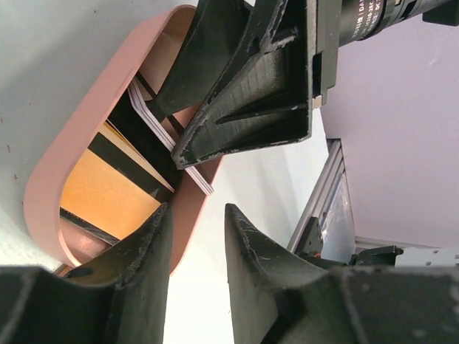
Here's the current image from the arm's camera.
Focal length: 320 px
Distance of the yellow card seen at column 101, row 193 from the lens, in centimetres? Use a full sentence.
Measured from the camera, the yellow card seen at column 101, row 193 is 18.2 cm away.
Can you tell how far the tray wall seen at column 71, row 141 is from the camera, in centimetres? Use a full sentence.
The camera sees the tray wall seen at column 71, row 141 at a depth of 15.3 cm.
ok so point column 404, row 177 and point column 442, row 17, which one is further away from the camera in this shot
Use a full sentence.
Looking at point column 404, row 177 and point column 442, row 17, the one further back is point column 404, row 177.
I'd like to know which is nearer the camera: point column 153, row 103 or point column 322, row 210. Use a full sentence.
Comparing point column 153, row 103 with point column 322, row 210, the nearer to the camera is point column 153, row 103.
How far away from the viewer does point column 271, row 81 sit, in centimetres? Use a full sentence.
The camera is separated from point column 271, row 81 by 17.1 cm.
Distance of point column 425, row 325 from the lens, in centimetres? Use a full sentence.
Point column 425, row 325 sits 3.2 cm from the camera.
